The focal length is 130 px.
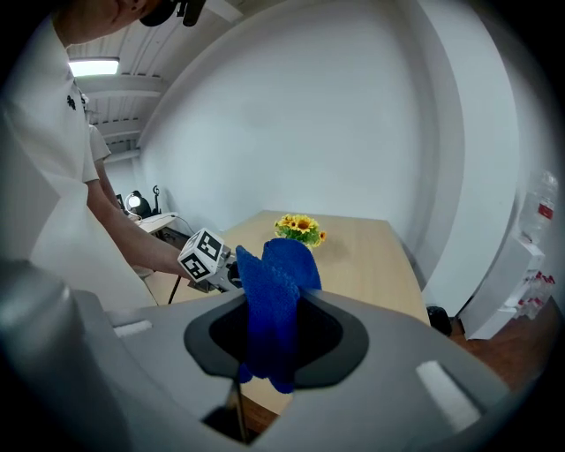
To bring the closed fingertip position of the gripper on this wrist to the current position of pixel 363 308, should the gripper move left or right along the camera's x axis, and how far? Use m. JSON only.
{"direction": "right", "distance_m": 0.052}

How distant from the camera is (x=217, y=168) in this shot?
3.748 feet

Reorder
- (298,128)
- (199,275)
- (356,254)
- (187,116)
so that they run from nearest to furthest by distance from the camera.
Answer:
(199,275) → (356,254) → (298,128) → (187,116)

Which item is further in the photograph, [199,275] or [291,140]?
[291,140]

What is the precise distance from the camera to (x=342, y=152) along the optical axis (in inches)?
27.32

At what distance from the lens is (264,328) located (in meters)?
0.077

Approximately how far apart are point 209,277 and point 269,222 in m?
0.649

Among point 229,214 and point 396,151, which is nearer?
point 396,151

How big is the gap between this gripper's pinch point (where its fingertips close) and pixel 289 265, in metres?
0.020

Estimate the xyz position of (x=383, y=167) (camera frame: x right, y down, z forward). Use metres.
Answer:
(0.570, -0.305, 0.623)

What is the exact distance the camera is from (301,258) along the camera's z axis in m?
0.114

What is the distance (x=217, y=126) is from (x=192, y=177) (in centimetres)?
69.2

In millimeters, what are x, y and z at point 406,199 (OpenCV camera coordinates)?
(727, -129, 616)

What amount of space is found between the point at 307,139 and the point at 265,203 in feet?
1.824

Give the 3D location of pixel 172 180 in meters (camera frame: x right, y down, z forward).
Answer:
(-1.632, -0.597, 1.594)

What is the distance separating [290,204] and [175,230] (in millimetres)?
2509

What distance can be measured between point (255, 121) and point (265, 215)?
71.0cm

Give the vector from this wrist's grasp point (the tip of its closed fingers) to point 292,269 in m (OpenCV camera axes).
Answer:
(0.015, -0.013, 0.000)

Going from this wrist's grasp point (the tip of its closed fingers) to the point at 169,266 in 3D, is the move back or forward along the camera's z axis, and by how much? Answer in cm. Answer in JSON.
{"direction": "forward", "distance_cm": 14.6}

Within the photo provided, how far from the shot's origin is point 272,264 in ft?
0.339

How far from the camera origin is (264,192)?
101.4 cm

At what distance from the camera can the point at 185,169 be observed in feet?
4.521

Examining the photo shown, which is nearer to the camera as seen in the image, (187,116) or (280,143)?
(280,143)

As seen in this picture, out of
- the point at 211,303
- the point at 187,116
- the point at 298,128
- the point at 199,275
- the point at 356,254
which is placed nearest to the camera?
the point at 211,303

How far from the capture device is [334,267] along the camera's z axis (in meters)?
0.471

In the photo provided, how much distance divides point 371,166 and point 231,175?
1057 millimetres

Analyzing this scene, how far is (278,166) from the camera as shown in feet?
2.928
